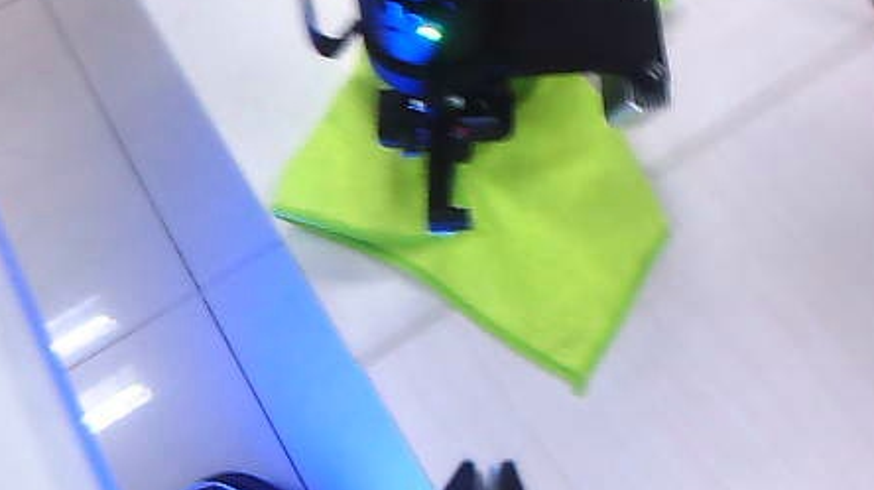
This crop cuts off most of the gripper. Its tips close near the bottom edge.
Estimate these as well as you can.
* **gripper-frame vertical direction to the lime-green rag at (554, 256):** Down.
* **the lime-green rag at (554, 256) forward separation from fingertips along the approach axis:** 278 millimeters.
